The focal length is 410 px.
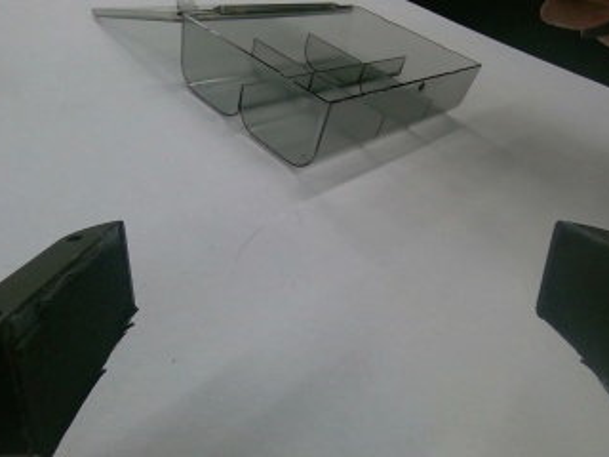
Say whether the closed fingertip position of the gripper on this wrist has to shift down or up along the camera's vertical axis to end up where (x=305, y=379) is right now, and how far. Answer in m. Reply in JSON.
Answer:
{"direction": "down", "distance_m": 0.049}

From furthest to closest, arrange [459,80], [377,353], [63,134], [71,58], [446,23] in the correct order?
1. [446,23]
2. [459,80]
3. [71,58]
4. [63,134]
5. [377,353]

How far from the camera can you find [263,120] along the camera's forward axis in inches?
9.21

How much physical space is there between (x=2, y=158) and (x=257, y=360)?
150 mm

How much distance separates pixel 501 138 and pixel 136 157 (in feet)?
0.91

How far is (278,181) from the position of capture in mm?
220

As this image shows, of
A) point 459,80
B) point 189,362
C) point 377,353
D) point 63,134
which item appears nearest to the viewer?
point 189,362

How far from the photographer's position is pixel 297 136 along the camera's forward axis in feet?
0.72

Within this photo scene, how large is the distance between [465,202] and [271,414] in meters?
0.18

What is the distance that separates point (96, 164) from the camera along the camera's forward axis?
0.20 m

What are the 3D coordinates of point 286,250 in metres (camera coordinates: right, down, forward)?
(-0.008, 0.010, 0.184)

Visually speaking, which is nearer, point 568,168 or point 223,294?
point 223,294

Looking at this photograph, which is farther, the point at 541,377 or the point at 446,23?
the point at 446,23

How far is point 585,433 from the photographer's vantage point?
0.15m

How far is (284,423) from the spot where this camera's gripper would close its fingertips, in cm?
6.2

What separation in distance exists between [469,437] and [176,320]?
108 millimetres

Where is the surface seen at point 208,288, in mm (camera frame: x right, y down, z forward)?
(-37, 23, 158)

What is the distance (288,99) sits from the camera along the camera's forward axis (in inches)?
8.38

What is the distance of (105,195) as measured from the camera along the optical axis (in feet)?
0.60

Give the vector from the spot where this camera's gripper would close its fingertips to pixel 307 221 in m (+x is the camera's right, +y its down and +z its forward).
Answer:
(-0.005, -0.005, 0.090)

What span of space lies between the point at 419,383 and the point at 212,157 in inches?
5.91

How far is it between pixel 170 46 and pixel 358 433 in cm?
30.4

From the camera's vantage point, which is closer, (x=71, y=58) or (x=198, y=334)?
(x=198, y=334)

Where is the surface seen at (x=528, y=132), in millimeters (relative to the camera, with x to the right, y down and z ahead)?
(191, -82, 359)

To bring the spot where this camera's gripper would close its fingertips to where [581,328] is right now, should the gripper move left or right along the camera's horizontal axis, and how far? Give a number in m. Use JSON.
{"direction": "right", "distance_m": 0.046}

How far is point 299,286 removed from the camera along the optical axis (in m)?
0.17

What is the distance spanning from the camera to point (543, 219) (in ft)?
0.84
